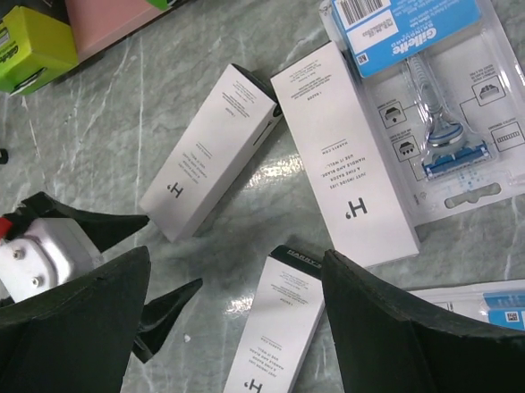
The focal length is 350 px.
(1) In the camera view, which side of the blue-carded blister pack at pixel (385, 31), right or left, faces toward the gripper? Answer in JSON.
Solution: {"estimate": "left"}
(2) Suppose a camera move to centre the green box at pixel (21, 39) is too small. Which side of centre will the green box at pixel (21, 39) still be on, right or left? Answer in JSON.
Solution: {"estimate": "left"}
